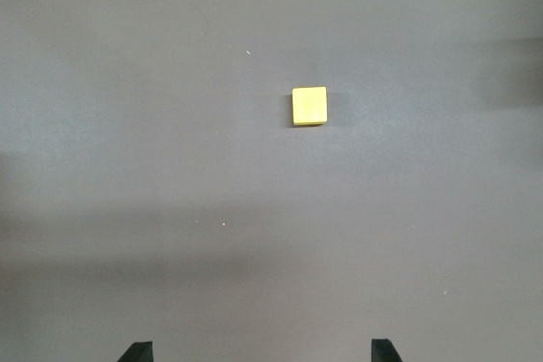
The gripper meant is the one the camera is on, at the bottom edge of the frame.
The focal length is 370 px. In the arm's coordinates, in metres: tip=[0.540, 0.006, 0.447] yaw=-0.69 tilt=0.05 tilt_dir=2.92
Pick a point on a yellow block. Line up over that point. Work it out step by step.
Yellow block: pixel (309, 98)
Spot straight below the gripper: (289, 211)
Error right in the picture: about 0.031 m
Error up in the picture: about 0.172 m
Picture right, in the arm's axes = (cos(yaw), sin(yaw)) = (cos(-0.69), sin(-0.69)) = (0.771, -0.637)
Picture up, in the arm's axes = (-sin(yaw), cos(yaw)) = (0.637, 0.771)
Move = error right * picture right + error up * picture up = 0.031 * (0.771, -0.637) + 0.172 * (0.637, 0.771) = (0.133, 0.113) m
Goal = tip + move = (0.540, 0.006) + (0.133, 0.113) = (0.673, 0.119) m
Length of the move = sqrt(0.133^2 + 0.113^2) = 0.175 m
Lined up already (within 0.02 m)? 0.175 >= 0.02, so no
